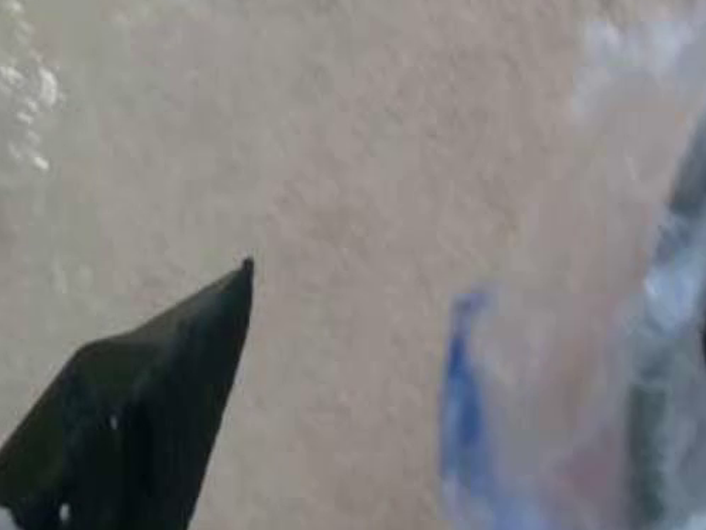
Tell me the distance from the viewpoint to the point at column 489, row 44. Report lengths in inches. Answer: approx. 17.6 in
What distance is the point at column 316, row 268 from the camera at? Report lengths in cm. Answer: approx. 44.3 cm
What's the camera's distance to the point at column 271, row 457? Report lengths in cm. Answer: approx. 42.5 cm
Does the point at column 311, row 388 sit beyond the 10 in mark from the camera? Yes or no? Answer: yes
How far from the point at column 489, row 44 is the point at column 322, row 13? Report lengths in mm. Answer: approx. 113 mm
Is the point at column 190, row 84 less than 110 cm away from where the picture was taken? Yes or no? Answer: yes
